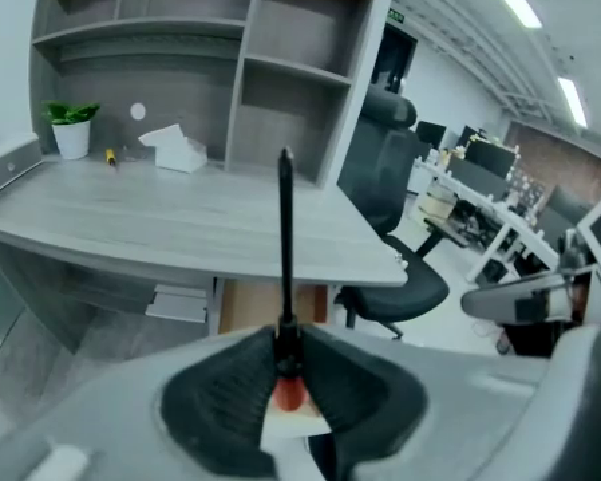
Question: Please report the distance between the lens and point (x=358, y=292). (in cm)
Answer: 64.8 cm.

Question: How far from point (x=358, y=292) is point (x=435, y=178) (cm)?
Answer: 273.0 cm.

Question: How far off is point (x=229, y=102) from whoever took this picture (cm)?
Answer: 46.8 cm.

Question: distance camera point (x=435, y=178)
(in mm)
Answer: 2521 mm.

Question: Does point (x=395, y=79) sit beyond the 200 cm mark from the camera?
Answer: Yes.

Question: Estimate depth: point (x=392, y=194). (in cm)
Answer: 97.4 cm.

